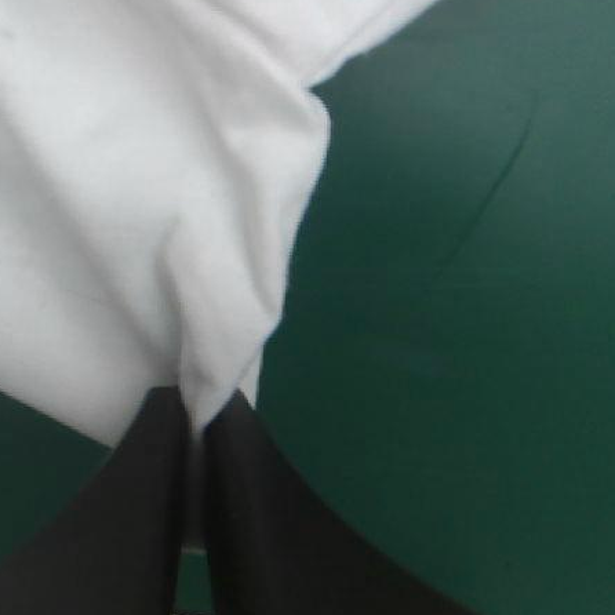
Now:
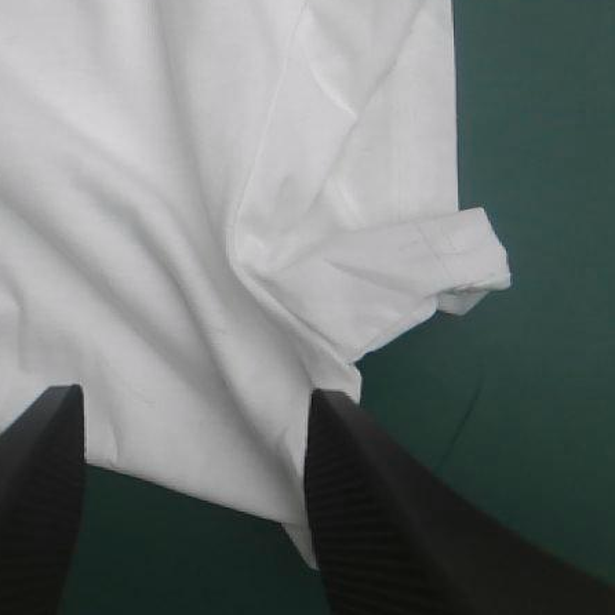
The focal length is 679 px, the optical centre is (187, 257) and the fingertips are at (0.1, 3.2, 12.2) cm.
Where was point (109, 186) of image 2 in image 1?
out of view
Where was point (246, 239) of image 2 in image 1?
out of view
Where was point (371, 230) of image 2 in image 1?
out of view
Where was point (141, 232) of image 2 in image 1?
out of view
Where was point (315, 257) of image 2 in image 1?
out of view
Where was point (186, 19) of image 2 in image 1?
out of view
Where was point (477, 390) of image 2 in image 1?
[524, 134]
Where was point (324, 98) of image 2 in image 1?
out of view
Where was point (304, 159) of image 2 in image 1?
out of view
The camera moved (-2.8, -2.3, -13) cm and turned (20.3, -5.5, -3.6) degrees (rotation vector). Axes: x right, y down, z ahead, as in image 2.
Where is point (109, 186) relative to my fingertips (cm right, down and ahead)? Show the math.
Match in image 1: out of view, so can't triangulate
Depth ≈ 26.6 cm
Right of the camera = (x - centre x) · depth / focal length = (109 - 187) · 26.6 / 679 = -3.1 cm
Down from the camera = (y - centre y) · depth / focal length = (186 - 257) · 26.6 / 679 = -2.8 cm
From the fingertips = (right, down, depth) - fingertips = (-3.1, -2.8, 26.6) - (0.1, 3.2, 12.2) = (-3.2, -6.0, 14.4) cm
If I closed now, would that point be between the fingertips? no
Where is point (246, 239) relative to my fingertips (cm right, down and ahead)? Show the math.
Match in image 1: out of view, so can't triangulate
Depth ≈ 24.5 cm
Right of the camera = (x - centre x) · depth / focal length = (246 - 187) · 24.5 / 679 = 2.1 cm
Down from the camera = (y - centre y) · depth / focal length = (239 - 257) · 24.5 / 679 = -0.6 cm
From the fingertips = (right, down, depth) - fingertips = (2.1, -0.6, 24.5) - (0.1, 3.2, 12.2) = (2.0, -3.8, 12.3) cm
If I closed now, would that point be between the fingertips? no
